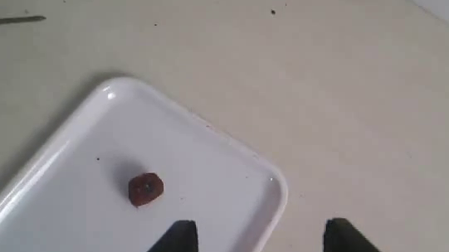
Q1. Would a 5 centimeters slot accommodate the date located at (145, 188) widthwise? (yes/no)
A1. Yes

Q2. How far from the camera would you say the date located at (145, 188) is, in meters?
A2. 0.323 meters

